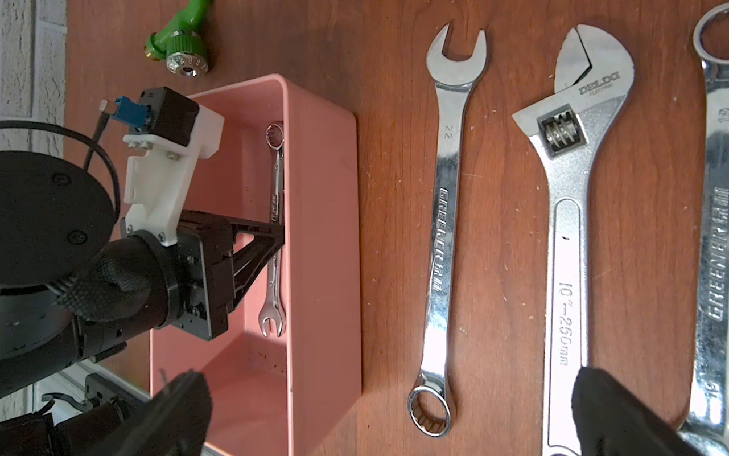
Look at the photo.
Farther one, the spot at pixel <649, 199> or the spot at pixel <198, 143>?
=> The spot at pixel <198, 143> is deeper.
So how far away from us is the box in this picture?
=> Close to 260 mm.
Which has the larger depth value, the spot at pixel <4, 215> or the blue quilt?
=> No blue quilt in view, so I can't say.
Could you estimate how far the spot at pixel <346, 85> is from the camera?
=> 301 mm from the camera.
